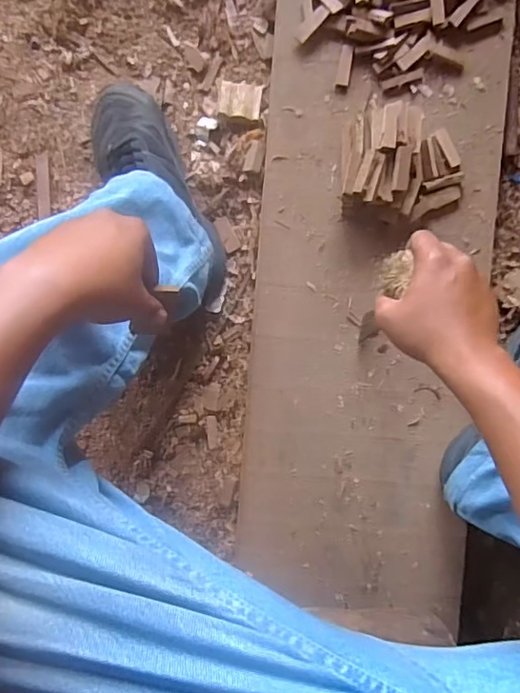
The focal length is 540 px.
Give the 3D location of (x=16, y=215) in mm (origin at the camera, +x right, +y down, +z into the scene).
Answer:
(-344, -183, 748)

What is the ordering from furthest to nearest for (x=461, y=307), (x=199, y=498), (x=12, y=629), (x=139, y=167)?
(x=199, y=498), (x=139, y=167), (x=461, y=307), (x=12, y=629)

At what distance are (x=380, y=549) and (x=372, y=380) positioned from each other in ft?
0.683

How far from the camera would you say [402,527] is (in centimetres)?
66.9

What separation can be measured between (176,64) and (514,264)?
524 mm

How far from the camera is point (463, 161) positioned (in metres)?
0.686

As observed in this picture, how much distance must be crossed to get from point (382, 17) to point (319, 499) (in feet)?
1.923

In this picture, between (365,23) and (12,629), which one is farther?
(365,23)

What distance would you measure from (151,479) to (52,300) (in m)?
0.461

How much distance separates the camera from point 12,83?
76.4 centimetres

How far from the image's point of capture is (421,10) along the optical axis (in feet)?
2.253

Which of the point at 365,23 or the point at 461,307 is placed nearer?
the point at 461,307

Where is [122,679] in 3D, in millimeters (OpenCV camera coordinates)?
(-77, 185, 289)

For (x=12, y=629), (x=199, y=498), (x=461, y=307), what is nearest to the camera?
(x=12, y=629)

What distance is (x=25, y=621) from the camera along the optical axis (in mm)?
285

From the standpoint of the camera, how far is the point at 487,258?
2.226 feet

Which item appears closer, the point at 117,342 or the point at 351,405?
the point at 117,342

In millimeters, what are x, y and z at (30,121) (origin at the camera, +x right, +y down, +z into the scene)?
(-326, -316, 757)

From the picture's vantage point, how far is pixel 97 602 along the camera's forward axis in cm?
29.4

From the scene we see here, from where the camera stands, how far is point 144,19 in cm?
77.1

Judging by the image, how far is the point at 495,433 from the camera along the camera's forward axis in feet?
1.310

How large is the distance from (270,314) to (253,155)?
21.0 centimetres

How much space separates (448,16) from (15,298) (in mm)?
644
